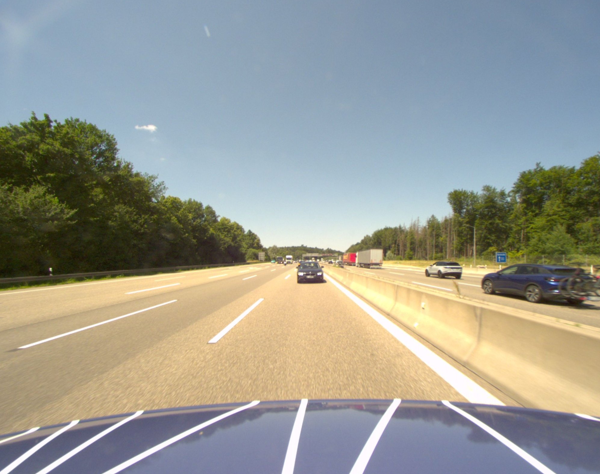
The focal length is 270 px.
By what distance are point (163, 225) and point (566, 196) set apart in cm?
8503

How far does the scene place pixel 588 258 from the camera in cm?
4796

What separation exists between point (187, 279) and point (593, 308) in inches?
1032

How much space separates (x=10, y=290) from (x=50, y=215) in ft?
30.4

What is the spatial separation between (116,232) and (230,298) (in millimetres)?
30809

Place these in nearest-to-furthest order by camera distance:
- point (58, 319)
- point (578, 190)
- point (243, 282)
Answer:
1. point (58, 319)
2. point (243, 282)
3. point (578, 190)

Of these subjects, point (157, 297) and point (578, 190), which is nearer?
point (157, 297)

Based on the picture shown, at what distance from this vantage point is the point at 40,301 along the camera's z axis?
42.1 ft

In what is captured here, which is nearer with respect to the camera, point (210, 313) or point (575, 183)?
point (210, 313)

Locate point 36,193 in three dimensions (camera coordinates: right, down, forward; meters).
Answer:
(-22.96, -3.63, 24.86)

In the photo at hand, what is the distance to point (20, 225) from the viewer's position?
2327 cm

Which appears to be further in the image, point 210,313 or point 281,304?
point 281,304

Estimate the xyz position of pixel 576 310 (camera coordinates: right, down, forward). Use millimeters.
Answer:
(10432, 2788, 9918)

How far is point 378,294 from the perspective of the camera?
8.71m

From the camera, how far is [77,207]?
95.8 feet

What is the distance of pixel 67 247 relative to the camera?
27.3 m

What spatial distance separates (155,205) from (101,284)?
2584 centimetres

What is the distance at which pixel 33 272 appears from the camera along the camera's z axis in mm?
26037

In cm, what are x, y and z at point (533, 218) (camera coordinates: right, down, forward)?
(5979, -453, 6979)

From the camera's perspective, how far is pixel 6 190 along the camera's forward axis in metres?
23.9

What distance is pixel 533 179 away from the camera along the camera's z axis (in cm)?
6929

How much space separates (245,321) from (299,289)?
8.09m

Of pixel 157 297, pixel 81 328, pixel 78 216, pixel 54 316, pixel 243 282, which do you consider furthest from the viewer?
pixel 78 216
